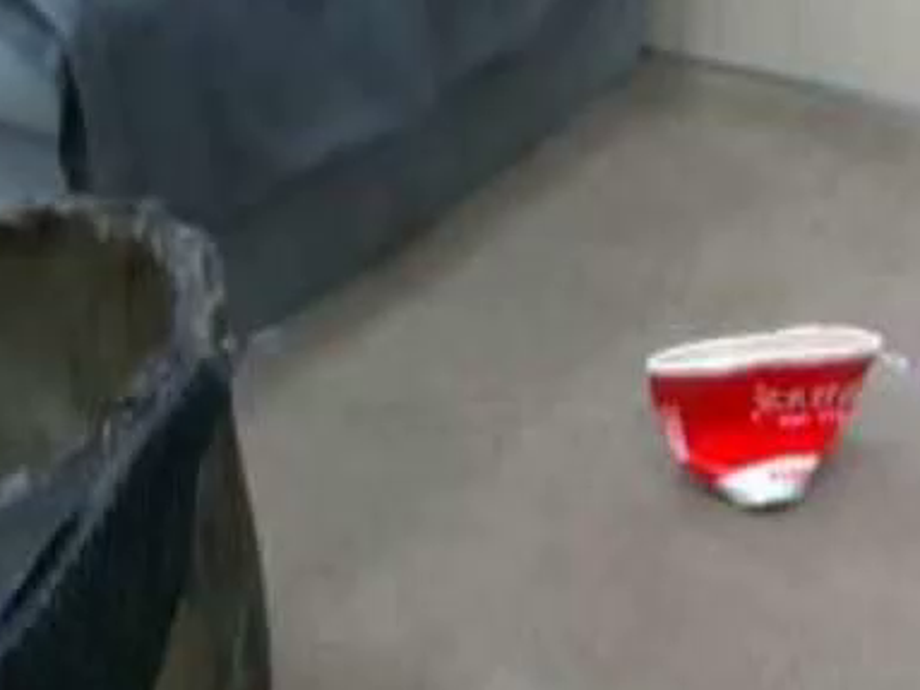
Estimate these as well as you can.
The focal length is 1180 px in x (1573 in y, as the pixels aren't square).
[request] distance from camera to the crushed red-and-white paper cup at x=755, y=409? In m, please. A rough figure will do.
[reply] Approximately 0.82 m.
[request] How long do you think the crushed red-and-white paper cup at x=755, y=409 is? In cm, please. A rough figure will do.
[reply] It measures roughly 14 cm.
